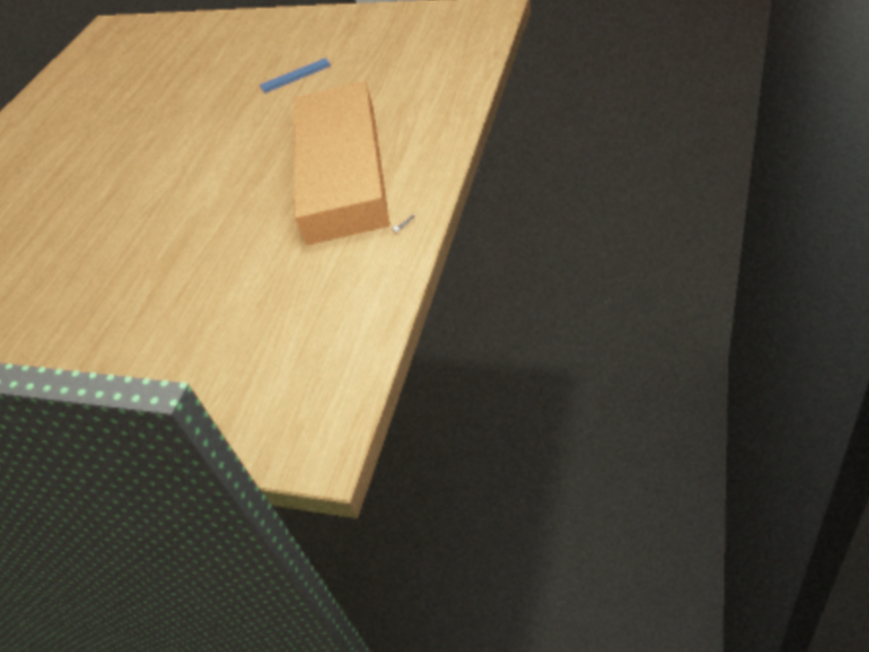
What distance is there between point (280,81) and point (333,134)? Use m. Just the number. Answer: 0.24
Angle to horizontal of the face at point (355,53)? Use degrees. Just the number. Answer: 0
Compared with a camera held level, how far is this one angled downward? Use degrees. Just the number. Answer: 48
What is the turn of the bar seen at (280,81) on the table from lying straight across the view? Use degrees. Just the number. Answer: 26
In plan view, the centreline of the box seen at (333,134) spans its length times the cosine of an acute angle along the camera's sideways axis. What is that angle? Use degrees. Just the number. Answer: 82
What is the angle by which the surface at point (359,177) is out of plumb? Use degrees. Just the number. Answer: 90
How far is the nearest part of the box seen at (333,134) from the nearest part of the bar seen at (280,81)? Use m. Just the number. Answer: 0.12
